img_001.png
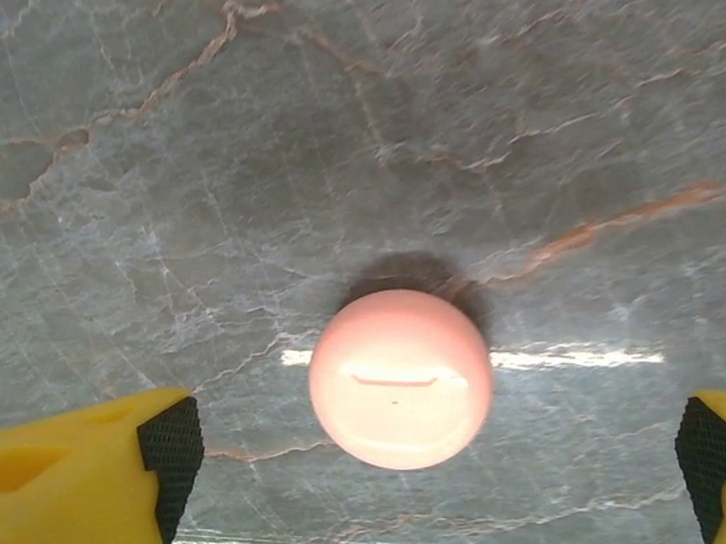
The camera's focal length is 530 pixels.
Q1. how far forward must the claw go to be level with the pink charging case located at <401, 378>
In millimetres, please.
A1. 32 mm

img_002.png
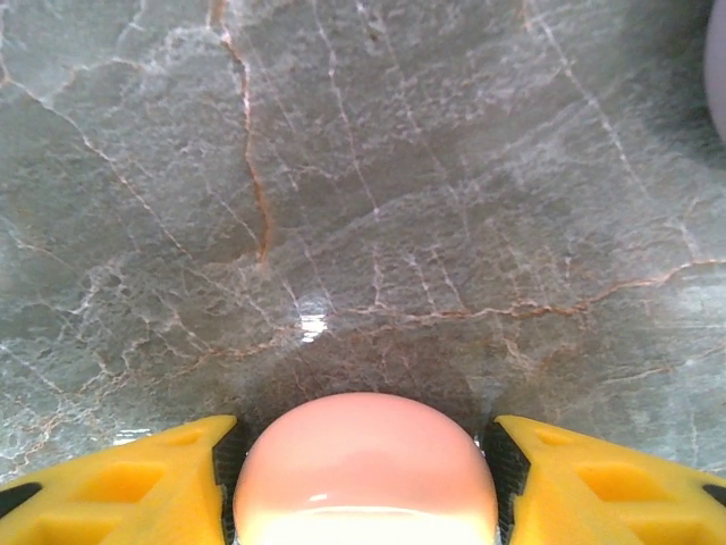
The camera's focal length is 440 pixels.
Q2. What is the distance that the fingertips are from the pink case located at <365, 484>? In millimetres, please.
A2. 24 mm

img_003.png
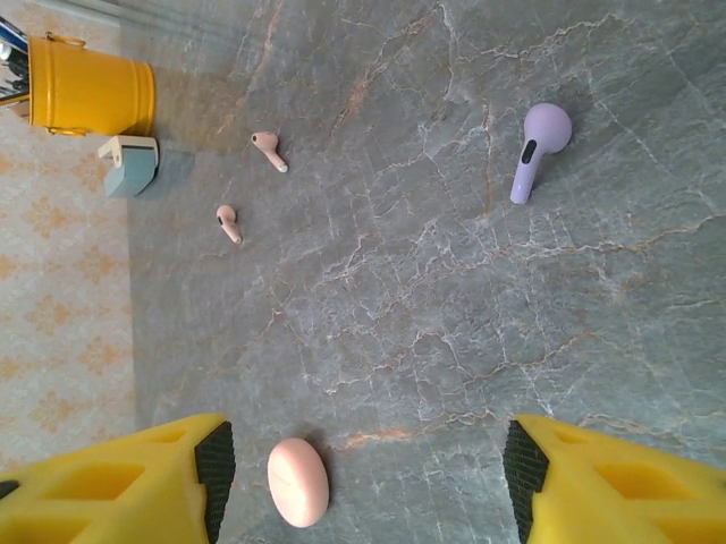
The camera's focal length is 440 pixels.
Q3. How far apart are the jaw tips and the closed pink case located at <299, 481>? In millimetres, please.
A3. 180 mm

